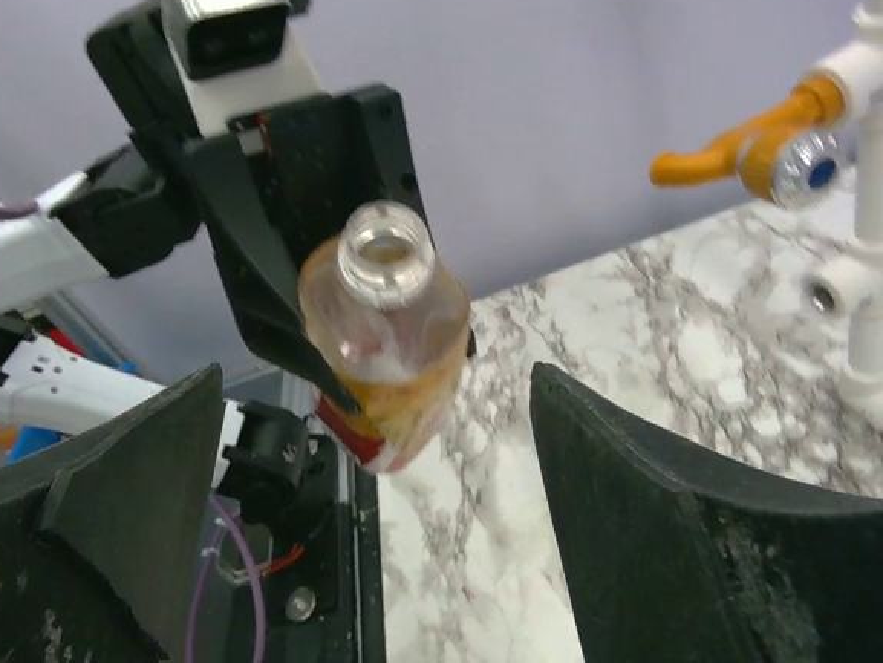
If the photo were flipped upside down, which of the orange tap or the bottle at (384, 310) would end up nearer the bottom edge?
The orange tap
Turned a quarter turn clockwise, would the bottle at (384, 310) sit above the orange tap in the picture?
Yes
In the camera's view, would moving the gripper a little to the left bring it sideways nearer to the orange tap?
No
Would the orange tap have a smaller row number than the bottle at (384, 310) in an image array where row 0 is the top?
Yes
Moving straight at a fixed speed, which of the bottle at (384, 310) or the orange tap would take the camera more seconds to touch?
The orange tap
